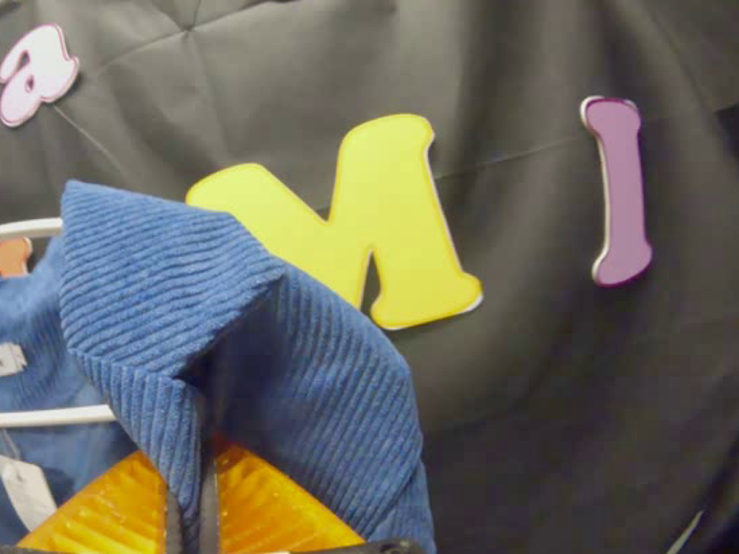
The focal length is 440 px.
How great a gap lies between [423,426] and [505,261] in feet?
0.90

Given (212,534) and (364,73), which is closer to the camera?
(212,534)

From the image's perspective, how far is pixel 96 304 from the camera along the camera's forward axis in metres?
0.10

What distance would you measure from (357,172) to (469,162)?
0.523 ft

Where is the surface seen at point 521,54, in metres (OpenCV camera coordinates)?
(0.282, -0.370, 0.576)

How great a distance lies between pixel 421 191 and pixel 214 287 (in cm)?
48.3

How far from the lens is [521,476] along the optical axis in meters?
0.60

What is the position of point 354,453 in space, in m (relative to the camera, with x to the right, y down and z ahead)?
(0.000, 0.065, 0.134)

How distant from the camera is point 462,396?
585mm

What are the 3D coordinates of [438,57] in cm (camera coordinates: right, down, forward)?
(13.6, -35.6, 57.3)

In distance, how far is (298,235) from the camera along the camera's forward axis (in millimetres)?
558

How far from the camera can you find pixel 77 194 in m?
0.12

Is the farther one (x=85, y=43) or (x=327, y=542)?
(x=85, y=43)

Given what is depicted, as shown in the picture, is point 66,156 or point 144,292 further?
point 66,156

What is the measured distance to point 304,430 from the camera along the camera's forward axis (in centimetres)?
13.4

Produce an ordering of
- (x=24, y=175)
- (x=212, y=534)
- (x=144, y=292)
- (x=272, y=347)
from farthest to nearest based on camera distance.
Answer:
(x=24, y=175), (x=272, y=347), (x=144, y=292), (x=212, y=534)

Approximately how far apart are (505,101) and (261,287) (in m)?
0.59

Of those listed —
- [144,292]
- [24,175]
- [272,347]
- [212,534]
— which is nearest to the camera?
[212,534]

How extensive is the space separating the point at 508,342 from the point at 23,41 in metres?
1.03

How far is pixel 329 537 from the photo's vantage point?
0.09 metres

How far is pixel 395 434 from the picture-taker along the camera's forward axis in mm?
139

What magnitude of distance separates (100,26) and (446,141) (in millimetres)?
624

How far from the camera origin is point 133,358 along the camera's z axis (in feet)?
0.33
